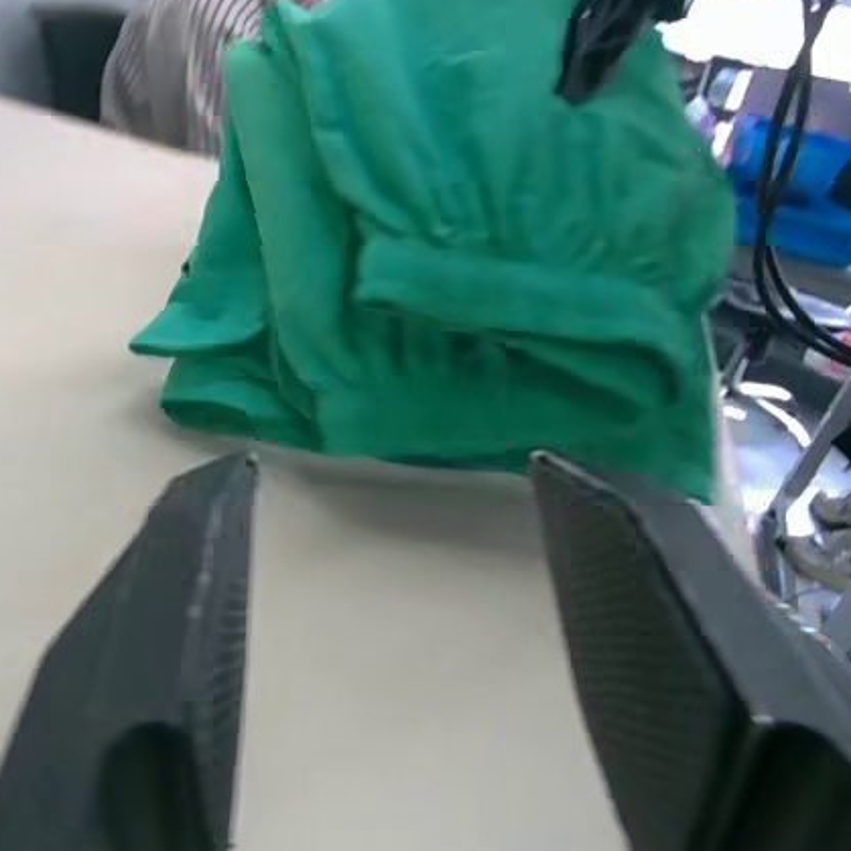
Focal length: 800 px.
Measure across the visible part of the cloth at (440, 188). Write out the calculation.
Actual span ≈ 20.5 cm
Edge pixels: (222, 162), (732, 224)
Apparent span = sqrt((732 - 222)^2 + (224 - 162)^2) = 514 px
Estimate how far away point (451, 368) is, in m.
0.29
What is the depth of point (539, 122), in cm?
28.4
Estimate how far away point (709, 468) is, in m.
0.30
